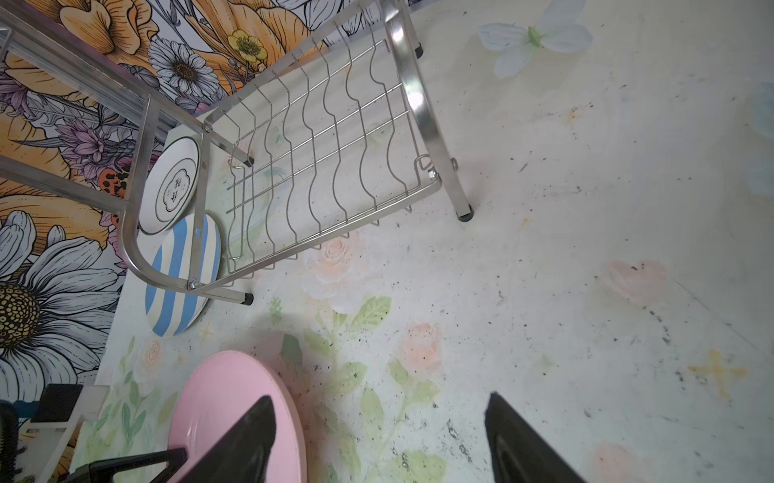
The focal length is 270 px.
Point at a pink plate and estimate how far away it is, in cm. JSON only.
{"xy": [232, 379], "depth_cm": 29.9}
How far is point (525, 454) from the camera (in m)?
0.068
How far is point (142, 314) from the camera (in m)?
0.489
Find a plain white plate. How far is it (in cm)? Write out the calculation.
Position in the image: (170, 185)
Edge pixels: (159, 232), (182, 137)
Size in the image = sqrt((182 - 159)^2 + (232 - 137)^2) = 98 px
Actual size: about 18.7 cm
Depth = focal length * actual size / size in the image = 270 * 18.7 / 98 = 51.5 cm
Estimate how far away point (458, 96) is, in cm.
31.1
